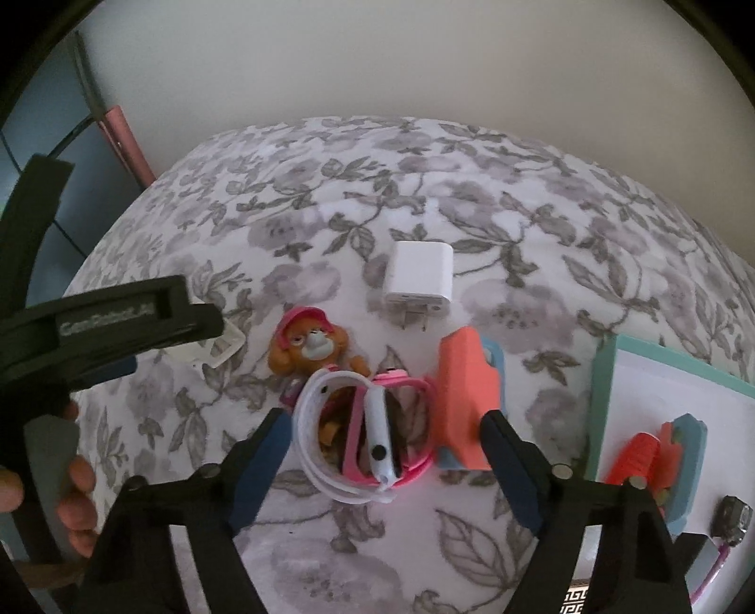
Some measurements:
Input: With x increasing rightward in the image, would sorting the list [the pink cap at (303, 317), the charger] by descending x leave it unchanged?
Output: no
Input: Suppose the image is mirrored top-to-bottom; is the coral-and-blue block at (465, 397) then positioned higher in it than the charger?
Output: yes
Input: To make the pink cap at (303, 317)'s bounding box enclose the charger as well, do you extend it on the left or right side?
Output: right
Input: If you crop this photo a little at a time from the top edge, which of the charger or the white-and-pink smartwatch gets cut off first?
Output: the charger
